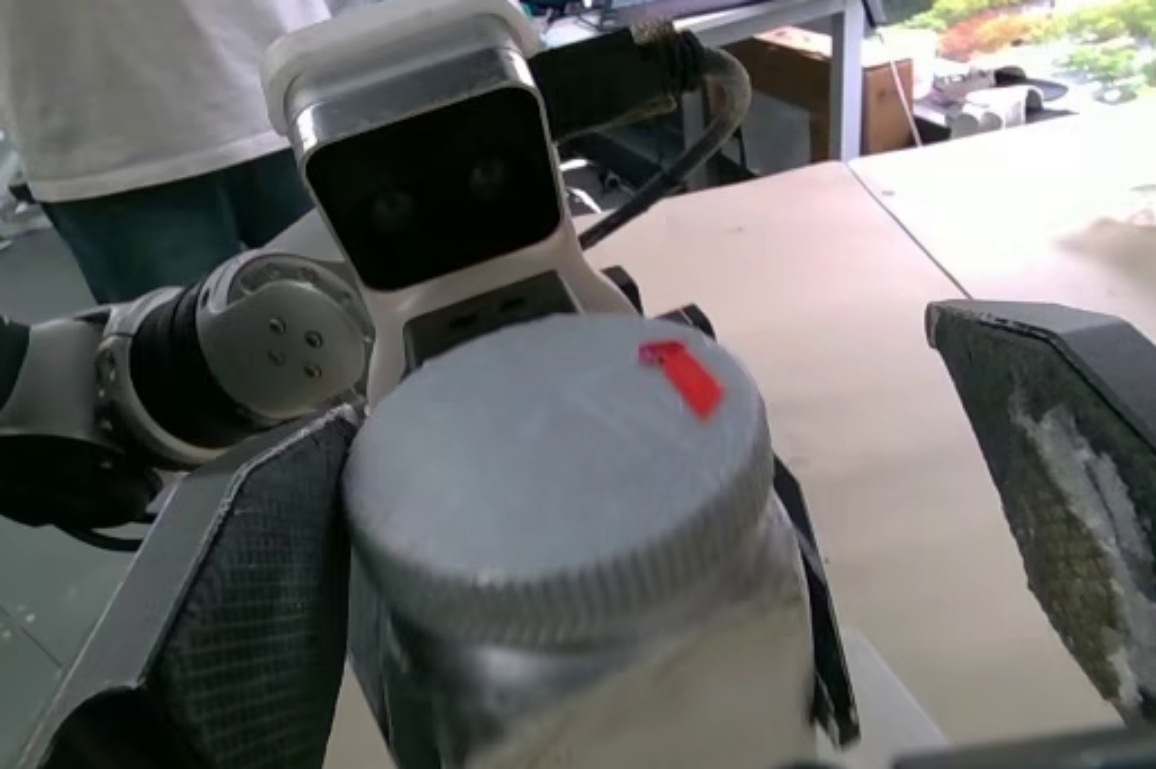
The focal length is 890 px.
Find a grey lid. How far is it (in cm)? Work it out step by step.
Pixel: (543, 495)
Edge pixels: (353, 532), (769, 433)
Span in the image = √((769 - 353)² + (532 - 433)²) = 428 px
Real span ≈ 4.3 cm
Depth = focal length × real span / span in the image = 890 × 4.3 / 428 = 8.9 cm
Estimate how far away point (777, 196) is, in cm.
68.3
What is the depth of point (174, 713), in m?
0.061
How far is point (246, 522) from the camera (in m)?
0.074
